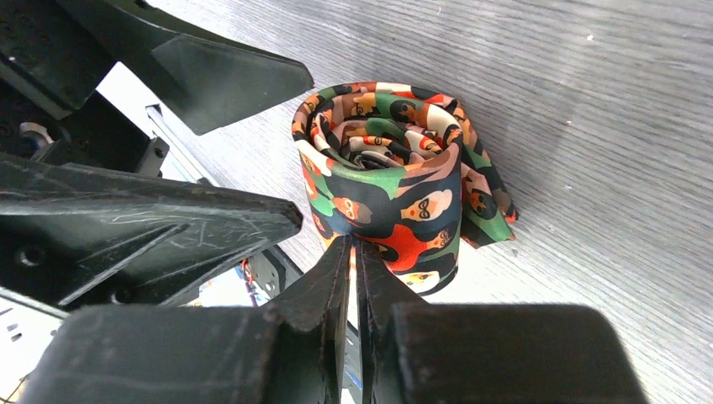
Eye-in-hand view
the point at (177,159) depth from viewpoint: 55 cm
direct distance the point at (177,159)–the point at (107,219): 49 cm
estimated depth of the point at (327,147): 14 cm
